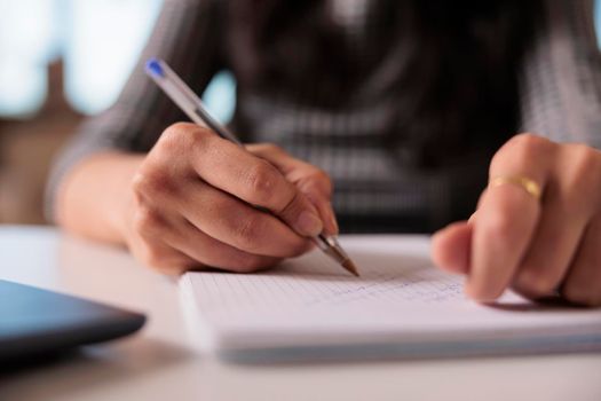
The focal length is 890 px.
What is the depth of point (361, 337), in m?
0.300
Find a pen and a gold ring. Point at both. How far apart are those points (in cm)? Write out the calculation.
Pen: pixel (214, 125), depth ≈ 41.5 cm
Gold ring: pixel (519, 182), depth ≈ 32.0 cm
Offset across the image ≈ 12.2 cm
Depth offset = 41.5 - 32.0 = 9.5 cm
Distance = √(offset across the image² + depth offset²) = √(12.2² + 9.5²) = 15.5 cm
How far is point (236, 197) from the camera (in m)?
0.387
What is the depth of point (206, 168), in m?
0.378
